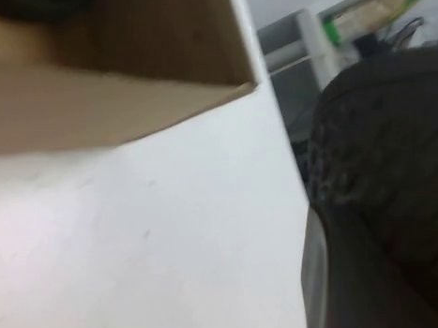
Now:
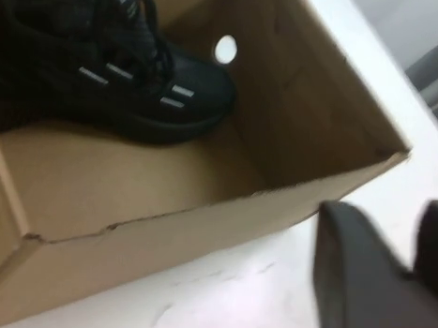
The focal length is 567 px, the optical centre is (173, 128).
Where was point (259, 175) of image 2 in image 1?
hidden
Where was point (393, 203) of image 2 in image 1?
[220, 145]
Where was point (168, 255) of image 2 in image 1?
out of view
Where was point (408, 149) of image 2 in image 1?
[256, 83]
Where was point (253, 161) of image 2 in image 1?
[99, 69]
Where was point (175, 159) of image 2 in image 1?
[14, 42]
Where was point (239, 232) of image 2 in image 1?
[73, 130]
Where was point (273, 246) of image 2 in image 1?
[102, 158]
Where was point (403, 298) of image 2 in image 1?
on the gripper
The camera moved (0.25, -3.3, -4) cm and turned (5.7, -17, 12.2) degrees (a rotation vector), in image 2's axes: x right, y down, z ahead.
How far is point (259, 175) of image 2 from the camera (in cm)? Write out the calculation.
In image 1: hidden, so can't triangulate
Depth by eye ≈ 50.8 cm
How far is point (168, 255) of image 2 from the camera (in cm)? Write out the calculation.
In image 1: out of view, so can't triangulate
Depth by eye ≈ 33.5 cm
